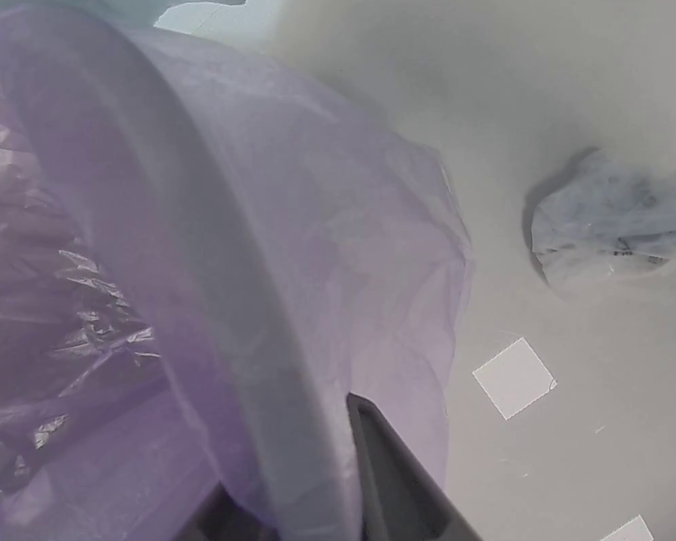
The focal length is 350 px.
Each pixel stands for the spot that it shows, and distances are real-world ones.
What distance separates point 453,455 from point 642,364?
0.163 meters

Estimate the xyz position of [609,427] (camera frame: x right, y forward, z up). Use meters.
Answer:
(0.210, 0.222, -0.128)

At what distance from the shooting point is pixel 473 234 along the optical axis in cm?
25.5

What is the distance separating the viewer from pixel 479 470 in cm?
25.4

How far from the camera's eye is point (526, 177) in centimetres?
24.2

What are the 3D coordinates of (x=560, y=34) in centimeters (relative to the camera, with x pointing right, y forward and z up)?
(19.1, 22.5, 19.3)

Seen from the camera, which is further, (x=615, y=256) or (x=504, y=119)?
(x=504, y=119)

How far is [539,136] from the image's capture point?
9.33 inches

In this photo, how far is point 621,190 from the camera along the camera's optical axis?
0.185 m

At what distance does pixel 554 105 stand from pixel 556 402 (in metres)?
0.230

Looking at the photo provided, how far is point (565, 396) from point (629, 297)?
0.088 metres

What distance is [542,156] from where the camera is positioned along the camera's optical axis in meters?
0.237

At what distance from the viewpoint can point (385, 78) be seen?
0.271 metres

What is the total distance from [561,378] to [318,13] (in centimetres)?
38.4

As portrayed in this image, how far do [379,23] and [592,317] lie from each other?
0.304 meters

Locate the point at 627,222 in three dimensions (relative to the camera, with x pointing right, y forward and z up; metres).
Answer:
(0.170, 0.169, 0.024)

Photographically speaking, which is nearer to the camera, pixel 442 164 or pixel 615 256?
pixel 615 256

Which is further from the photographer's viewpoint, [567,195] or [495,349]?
[495,349]

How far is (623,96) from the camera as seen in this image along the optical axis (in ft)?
0.699

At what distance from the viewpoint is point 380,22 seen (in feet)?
0.885

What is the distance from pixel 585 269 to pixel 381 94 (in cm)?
20.8
